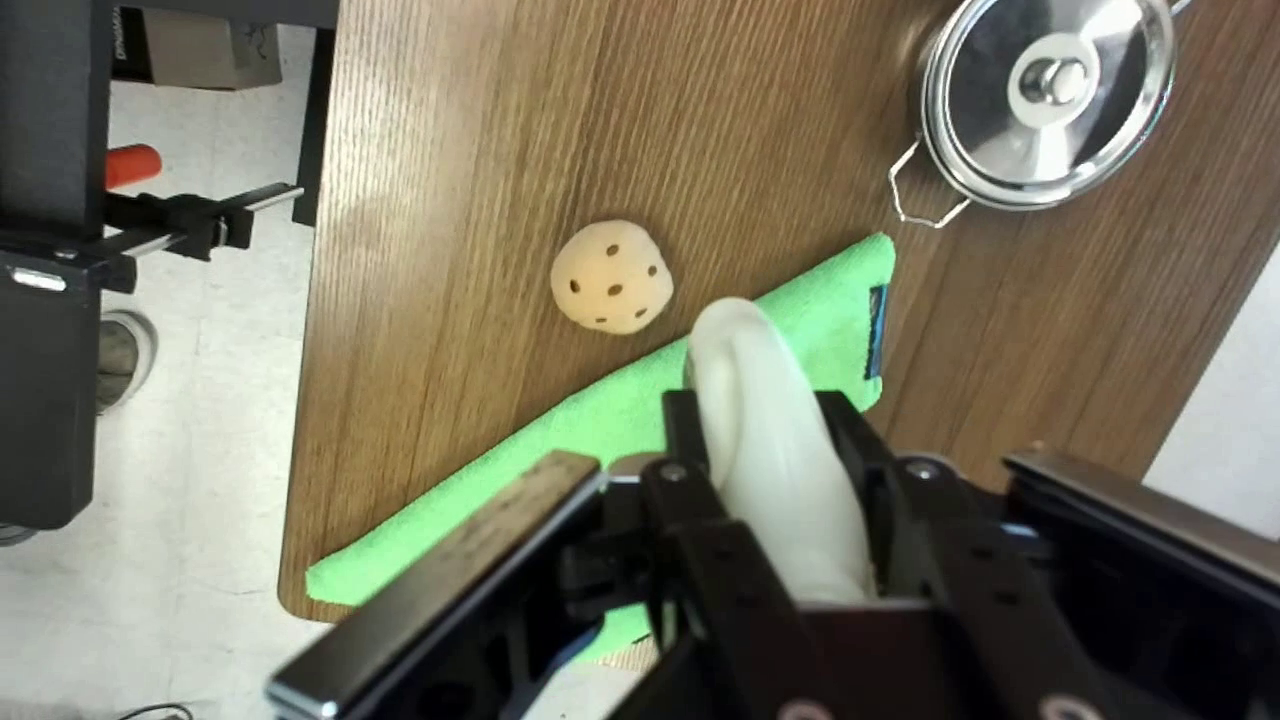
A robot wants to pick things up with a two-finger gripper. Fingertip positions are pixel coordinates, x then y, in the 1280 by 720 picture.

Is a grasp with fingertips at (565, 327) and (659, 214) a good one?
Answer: Yes

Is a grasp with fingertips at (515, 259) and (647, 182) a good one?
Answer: No

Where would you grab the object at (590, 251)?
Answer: [[530, 280], [691, 268]]

